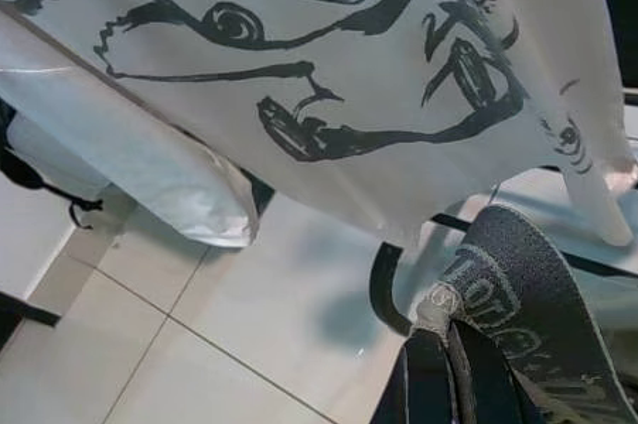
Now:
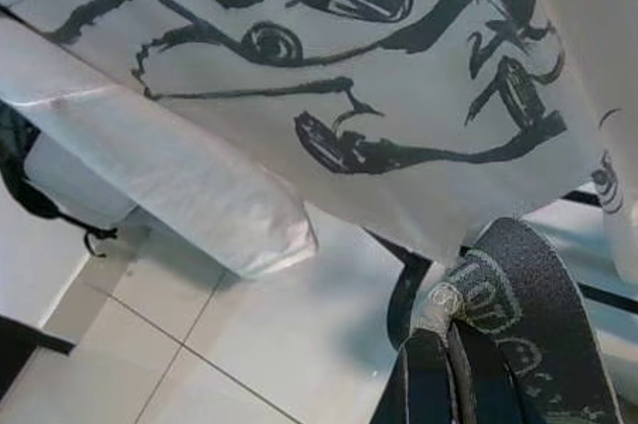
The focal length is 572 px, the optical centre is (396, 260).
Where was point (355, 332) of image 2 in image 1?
[337, 306]
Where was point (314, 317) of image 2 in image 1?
[299, 287]
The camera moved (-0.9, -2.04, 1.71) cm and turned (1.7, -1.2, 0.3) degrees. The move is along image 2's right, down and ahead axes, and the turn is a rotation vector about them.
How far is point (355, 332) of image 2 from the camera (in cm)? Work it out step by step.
Same point in image 1: (337, 306)
Lens distortion: small
Corrected for the turn = (337, 306) rotated by (-1.7, 1.2, -0.3) degrees = (349, 323)
Shift in y = 323 - 332 = -9 px, too small to triangulate
Estimated depth: about 94.6 cm
